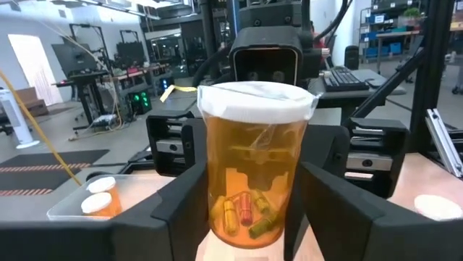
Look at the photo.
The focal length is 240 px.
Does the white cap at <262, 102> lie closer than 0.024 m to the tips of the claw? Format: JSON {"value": false}
